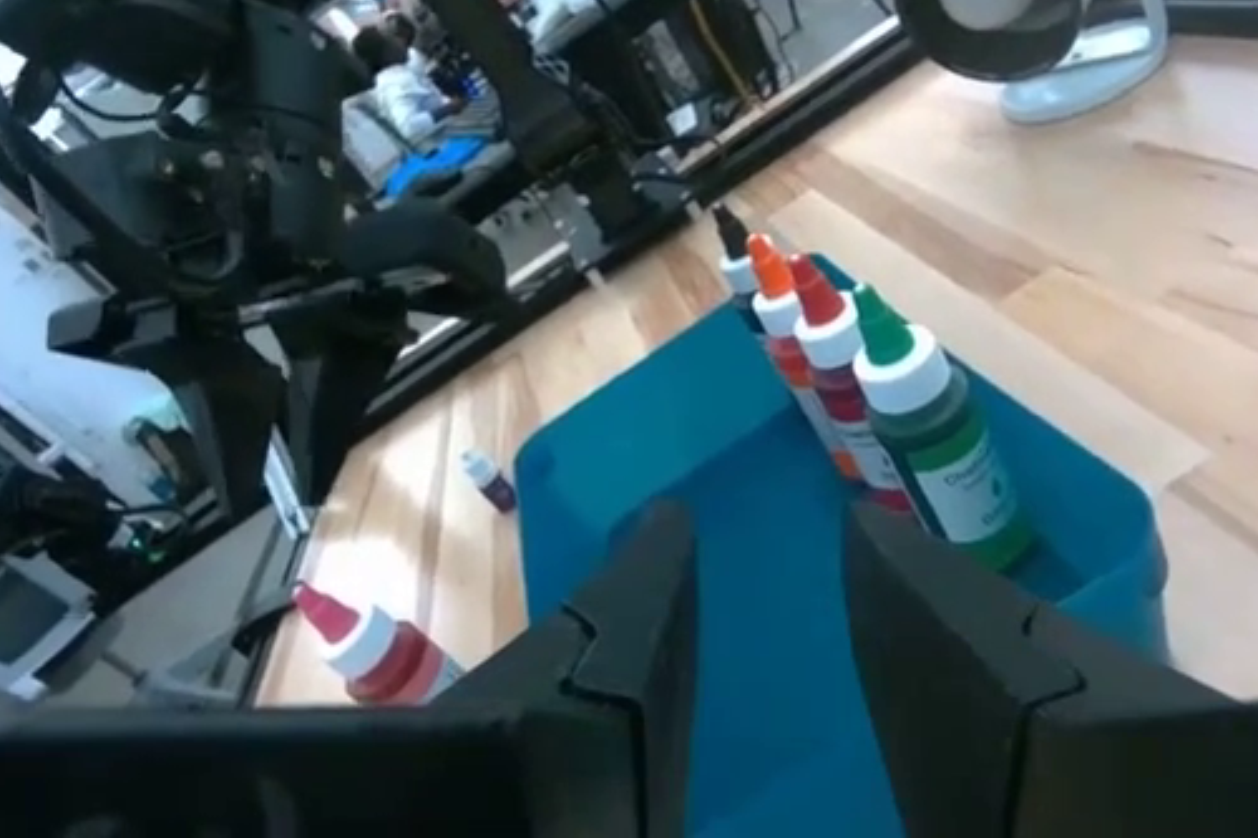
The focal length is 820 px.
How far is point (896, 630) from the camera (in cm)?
8.4
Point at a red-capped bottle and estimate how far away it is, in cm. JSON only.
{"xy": [826, 325], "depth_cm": 28.9}
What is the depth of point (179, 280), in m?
0.30
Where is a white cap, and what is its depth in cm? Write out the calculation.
Pixel: (904, 383)
Edge pixels: (865, 392), (943, 351)
Apparent size = sqrt((943 - 865)^2 + (392 - 351)^2) = 88 px
Physical size ≈ 2.7 cm
Depth = focal length * physical size / apparent size = 820 * 2.7 / 88 = 25.2 cm
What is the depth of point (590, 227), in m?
0.78
